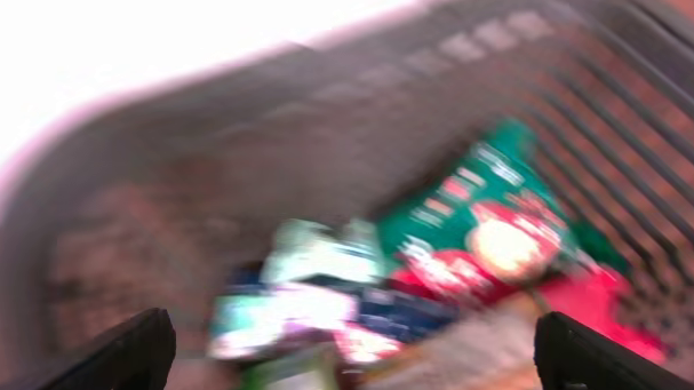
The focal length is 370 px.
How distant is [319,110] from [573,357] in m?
0.20

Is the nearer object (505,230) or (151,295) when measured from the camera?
(151,295)

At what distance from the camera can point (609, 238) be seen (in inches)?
13.51

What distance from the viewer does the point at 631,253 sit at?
331 millimetres

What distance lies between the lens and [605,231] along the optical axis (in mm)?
345

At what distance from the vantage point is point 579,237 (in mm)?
344

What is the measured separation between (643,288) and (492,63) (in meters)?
0.24

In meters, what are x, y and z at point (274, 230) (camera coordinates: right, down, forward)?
(-0.064, 0.031, 0.329)

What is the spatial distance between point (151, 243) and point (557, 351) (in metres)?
0.23

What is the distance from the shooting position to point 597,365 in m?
0.07

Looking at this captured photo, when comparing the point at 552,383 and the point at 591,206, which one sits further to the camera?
the point at 591,206

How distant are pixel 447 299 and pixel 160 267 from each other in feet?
0.81

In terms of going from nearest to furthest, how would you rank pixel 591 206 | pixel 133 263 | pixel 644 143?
pixel 133 263, pixel 644 143, pixel 591 206

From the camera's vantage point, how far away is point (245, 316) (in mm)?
319

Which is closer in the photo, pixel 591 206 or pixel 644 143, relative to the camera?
pixel 644 143

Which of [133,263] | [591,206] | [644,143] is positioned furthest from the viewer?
[591,206]

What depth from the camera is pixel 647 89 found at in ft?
0.90

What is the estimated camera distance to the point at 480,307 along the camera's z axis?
0.34 meters

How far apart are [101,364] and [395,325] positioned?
27.5cm

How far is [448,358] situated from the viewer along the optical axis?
0.930 ft

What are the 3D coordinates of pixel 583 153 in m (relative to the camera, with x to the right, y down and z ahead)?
(0.216, -0.038, 0.334)

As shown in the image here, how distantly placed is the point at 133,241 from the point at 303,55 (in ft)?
0.48

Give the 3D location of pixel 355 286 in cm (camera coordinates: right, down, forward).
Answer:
(0.7, 8.4, 34.0)
